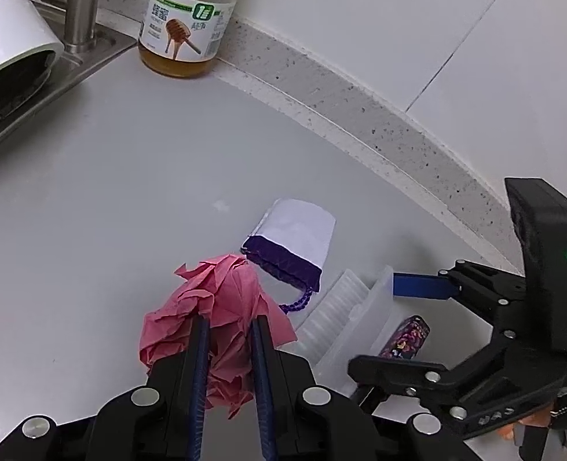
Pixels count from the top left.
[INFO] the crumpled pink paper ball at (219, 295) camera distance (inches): 4.8
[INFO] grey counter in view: 1
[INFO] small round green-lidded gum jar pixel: Not in frame
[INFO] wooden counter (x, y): Not in frame
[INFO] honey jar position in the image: (194, 0)
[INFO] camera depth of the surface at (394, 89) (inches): 14.6
